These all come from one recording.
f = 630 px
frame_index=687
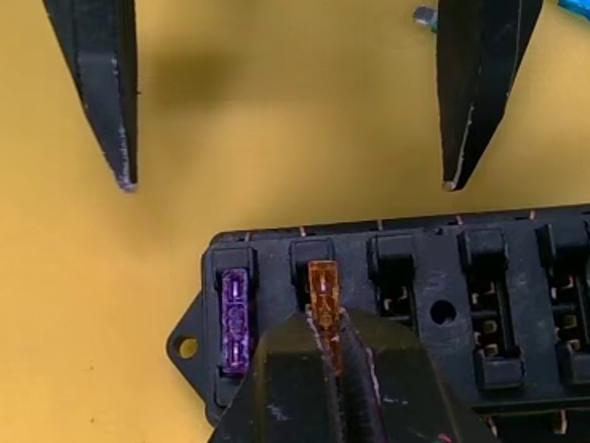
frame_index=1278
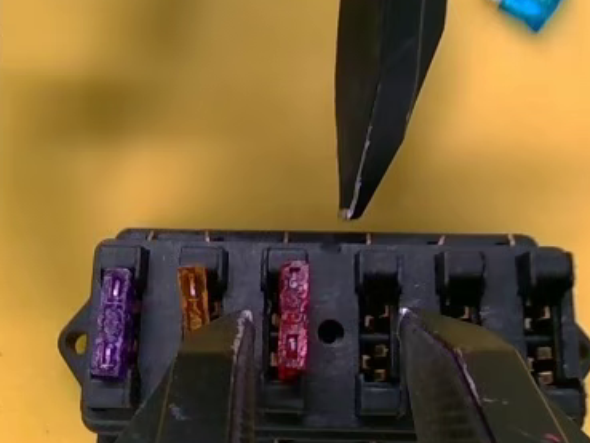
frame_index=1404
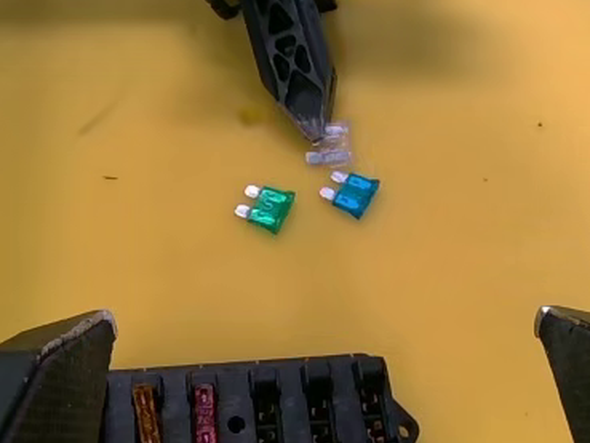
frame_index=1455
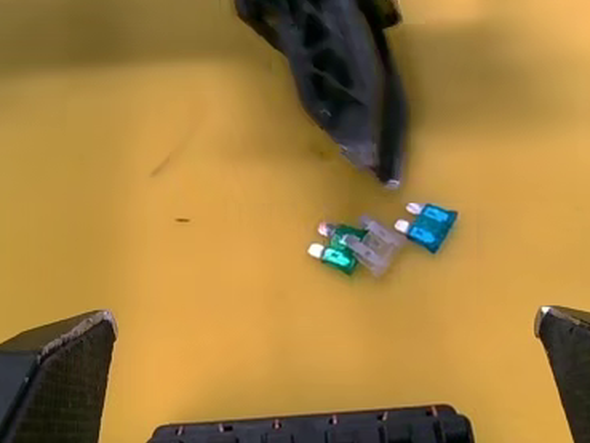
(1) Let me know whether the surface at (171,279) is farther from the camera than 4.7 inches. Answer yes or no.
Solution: Yes
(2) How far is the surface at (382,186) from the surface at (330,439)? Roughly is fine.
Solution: It's about 4 inches.
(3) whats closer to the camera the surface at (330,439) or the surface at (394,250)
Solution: It looks like the surface at (330,439) is nearer.
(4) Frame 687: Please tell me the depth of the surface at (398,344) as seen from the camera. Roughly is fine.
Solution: Estimated at 3 inches.
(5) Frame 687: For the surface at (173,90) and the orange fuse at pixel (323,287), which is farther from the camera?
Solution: The surface at (173,90).
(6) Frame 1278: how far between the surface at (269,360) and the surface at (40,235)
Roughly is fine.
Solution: Straight line: 3 inches.
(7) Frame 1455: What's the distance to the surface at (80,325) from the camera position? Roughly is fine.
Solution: It's roughly 3 inches from the lens.
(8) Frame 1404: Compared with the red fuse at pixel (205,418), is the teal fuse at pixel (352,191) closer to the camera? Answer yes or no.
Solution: No
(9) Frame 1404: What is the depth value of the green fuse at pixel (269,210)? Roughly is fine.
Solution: Somewhere near 9 inches.
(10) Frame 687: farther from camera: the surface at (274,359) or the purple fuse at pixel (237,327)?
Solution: Farther: the purple fuse at pixel (237,327)
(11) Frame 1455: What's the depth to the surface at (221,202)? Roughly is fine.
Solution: The depth is 9 inches.
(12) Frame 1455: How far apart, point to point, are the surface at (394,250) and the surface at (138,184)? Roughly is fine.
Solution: That's roughly 4 inches.
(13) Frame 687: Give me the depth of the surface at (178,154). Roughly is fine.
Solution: It's roughly 6 inches from the lens.
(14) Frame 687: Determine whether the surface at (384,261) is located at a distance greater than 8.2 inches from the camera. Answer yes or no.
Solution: No
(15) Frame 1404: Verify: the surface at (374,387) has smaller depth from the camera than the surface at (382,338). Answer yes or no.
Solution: Yes
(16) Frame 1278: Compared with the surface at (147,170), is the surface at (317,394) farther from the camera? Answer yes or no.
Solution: No
